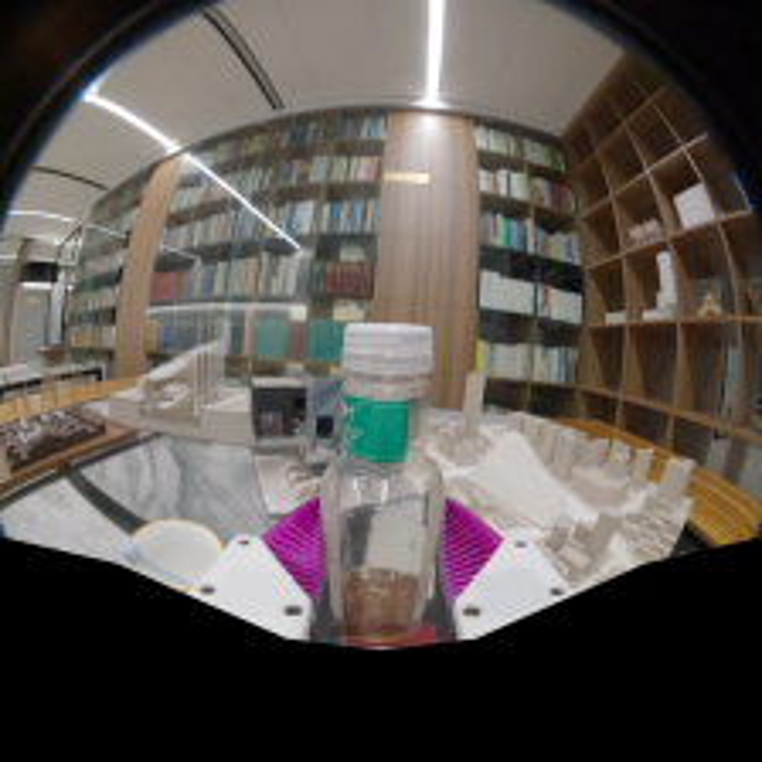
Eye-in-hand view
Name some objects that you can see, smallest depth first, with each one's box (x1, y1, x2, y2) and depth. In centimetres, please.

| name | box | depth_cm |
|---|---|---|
| white bowl | [126, 520, 221, 592] | 19.3 |
| white architectural model | [109, 344, 255, 446] | 67.2 |
| wooden bookshelf | [473, 119, 585, 418] | 203.0 |
| wooden bookshelf | [143, 109, 388, 378] | 206.5 |
| book | [306, 320, 347, 364] | 211.5 |
| book | [286, 320, 306, 361] | 213.2 |
| book | [252, 313, 289, 361] | 215.2 |

